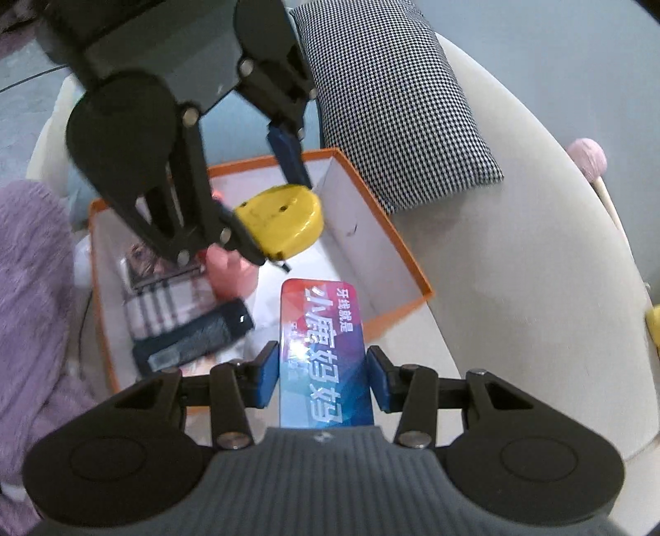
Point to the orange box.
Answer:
(406, 256)

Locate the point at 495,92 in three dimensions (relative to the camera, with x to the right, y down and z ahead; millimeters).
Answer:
(269, -315, 386)

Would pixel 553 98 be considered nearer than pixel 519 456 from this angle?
No

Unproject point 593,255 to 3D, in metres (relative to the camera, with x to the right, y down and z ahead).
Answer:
(0.360, -0.038, 0.312)

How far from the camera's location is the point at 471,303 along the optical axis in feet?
1.35

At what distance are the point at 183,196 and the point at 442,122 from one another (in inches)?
15.16

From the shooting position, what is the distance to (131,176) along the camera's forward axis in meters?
0.09

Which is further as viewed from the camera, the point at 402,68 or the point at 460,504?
the point at 402,68

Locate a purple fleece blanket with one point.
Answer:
[29, 289]

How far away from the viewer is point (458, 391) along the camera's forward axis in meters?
0.08

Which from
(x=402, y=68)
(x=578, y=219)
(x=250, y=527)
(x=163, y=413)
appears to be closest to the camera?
(x=250, y=527)

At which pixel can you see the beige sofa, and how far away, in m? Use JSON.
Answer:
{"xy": [516, 268], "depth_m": 0.365}

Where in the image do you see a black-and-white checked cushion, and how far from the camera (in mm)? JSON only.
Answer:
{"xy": [392, 99], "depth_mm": 395}

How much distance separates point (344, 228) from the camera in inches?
16.84

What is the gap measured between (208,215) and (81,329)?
1.018 feet

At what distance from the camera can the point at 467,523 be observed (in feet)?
0.11

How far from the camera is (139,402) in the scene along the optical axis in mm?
70

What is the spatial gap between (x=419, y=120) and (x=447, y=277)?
0.769ft

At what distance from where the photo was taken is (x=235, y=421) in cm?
6.4

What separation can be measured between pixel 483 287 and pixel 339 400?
0.35 metres

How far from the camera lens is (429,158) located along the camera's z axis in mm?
386

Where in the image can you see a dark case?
[194,338]
